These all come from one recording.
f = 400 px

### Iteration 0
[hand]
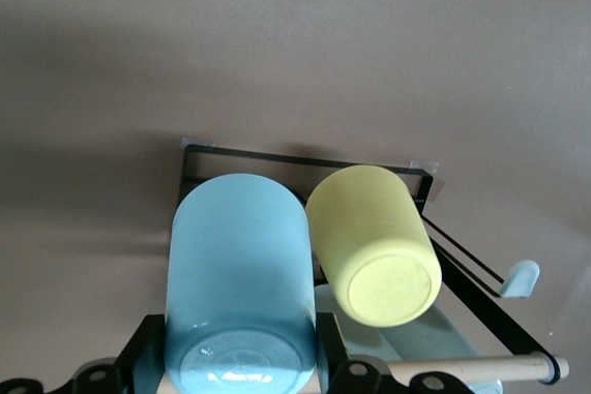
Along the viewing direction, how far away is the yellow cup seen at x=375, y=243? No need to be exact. The camera is 21 centimetres from the yellow cup seen at x=375, y=243.
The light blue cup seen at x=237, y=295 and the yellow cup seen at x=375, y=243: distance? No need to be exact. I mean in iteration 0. Straight line: 10 centimetres.

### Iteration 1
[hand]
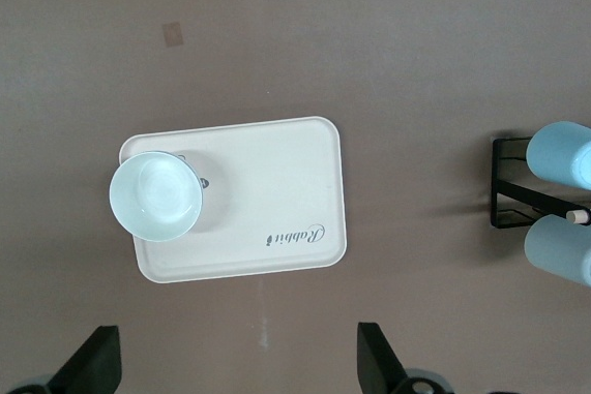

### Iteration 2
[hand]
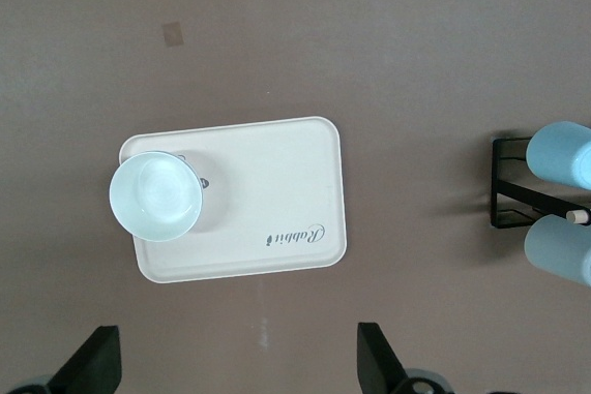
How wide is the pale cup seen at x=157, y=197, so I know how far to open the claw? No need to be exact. That'd be about 12 centimetres.
